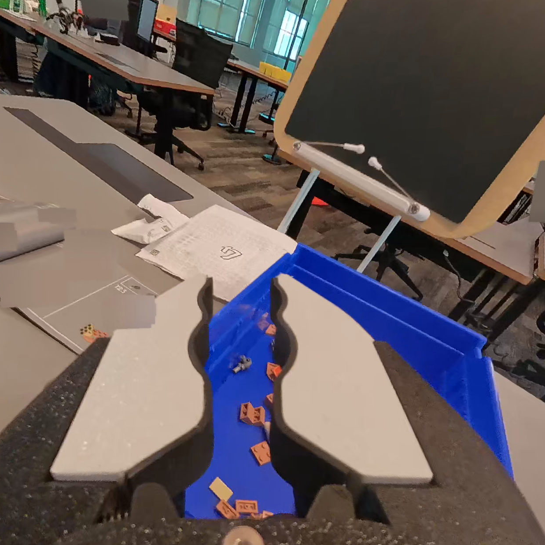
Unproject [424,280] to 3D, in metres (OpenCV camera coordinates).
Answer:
(1.189, 0.088, 2.969)

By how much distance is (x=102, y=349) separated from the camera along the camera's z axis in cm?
8.5

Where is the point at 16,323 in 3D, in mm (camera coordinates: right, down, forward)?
(-235, 47, 300)

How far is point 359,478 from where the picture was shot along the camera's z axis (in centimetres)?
6.1

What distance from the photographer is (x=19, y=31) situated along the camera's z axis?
291.1 cm

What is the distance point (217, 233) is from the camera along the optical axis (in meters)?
0.519

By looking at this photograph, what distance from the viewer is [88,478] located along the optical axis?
0.184 feet

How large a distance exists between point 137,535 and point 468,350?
0.390 metres

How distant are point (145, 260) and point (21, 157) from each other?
321 mm

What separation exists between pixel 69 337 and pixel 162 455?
298 millimetres

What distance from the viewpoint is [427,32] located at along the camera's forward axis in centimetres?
46.7

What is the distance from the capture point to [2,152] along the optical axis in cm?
55.9

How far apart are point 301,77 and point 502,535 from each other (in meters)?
0.586

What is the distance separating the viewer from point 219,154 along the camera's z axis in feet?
12.953

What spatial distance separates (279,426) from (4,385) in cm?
28.3

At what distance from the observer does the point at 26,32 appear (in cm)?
289.4

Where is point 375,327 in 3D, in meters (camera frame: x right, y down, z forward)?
(0.110, 0.063, 0.396)
